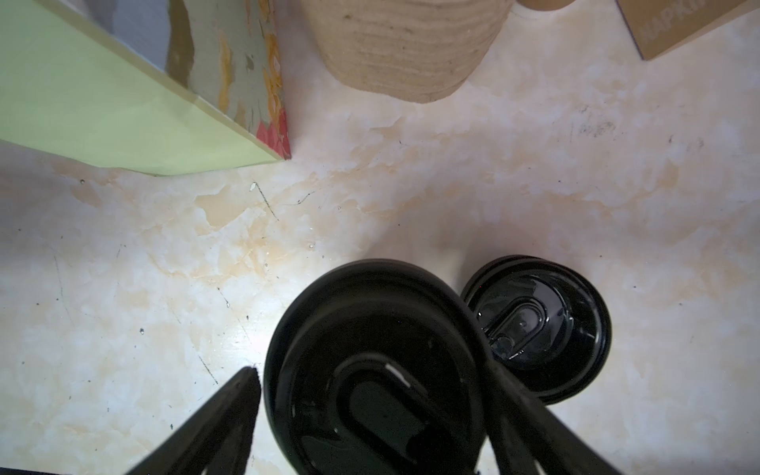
Relative to the jaws, the side-to-side position of the loose flat black plastic lid at (x=543, y=328) is 129 mm to the right.
In the pointing direction, the distance still to close between the jaws and the loose flat black plastic lid at (x=543, y=328) is 78 mm.
